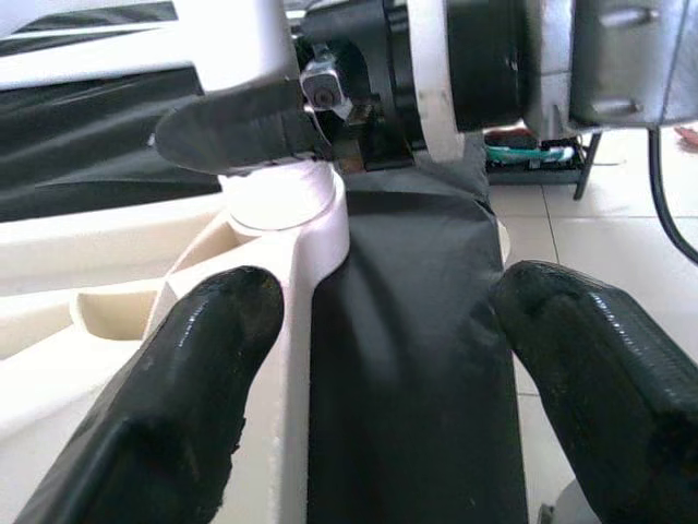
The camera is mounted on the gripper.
Work out whether the point at (248, 161) or the point at (582, 105) is the more distant one. -> point at (248, 161)
what is distance of the point at (10, 337) to the camera
Answer in m. Just the number. -> 0.201
How distant is the point at (10, 337) from the point at (249, 368), in m? Just the number. -> 0.183
